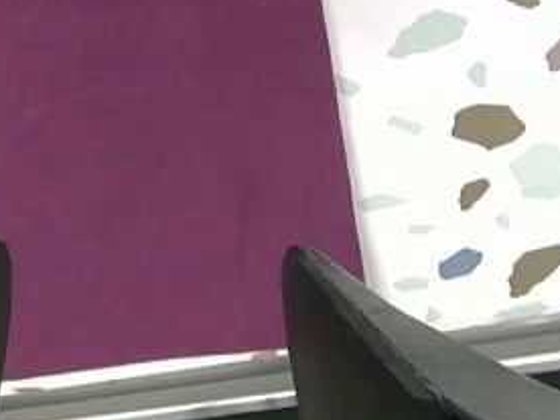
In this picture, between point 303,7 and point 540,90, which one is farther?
point 540,90

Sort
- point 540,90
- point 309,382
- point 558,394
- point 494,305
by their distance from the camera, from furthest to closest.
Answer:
point 494,305 > point 540,90 > point 309,382 > point 558,394

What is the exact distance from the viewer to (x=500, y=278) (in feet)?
0.957

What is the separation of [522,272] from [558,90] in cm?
7.6

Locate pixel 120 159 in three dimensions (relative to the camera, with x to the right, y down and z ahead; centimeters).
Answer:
(-4.9, -1.5, 24.0)

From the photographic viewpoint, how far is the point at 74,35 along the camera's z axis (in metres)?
0.210

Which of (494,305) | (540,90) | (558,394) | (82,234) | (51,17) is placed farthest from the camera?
(494,305)

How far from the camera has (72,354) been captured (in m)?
0.300

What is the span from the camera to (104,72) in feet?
0.717

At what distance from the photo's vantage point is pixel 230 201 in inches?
10.07

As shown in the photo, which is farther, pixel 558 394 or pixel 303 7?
pixel 303 7

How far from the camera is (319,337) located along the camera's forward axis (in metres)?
0.120

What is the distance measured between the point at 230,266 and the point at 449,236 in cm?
7.3

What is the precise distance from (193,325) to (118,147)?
0.281ft

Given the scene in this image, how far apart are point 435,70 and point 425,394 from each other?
161mm

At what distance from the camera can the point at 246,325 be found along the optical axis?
11.66 inches

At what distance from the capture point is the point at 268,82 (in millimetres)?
227

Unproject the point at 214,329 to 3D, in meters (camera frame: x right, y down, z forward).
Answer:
(-0.025, 0.044, 0.297)

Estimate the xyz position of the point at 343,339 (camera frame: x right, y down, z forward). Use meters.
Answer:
(0.008, 0.016, 0.106)

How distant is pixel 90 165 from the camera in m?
0.240

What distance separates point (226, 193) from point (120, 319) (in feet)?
0.233

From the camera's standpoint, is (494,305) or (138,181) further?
(494,305)

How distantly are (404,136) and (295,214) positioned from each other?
0.140 feet
